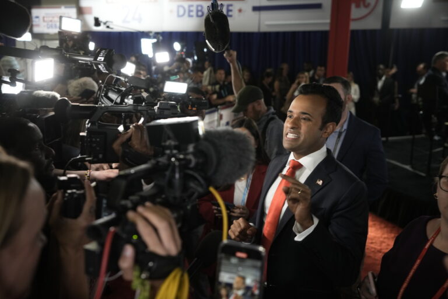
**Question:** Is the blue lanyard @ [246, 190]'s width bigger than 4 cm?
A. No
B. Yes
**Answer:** A

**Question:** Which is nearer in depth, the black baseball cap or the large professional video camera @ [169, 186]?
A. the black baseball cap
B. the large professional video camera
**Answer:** B

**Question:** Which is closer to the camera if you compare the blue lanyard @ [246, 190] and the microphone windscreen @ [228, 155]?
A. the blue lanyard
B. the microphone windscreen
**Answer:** B

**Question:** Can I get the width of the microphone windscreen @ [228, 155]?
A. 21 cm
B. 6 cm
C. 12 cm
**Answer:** C

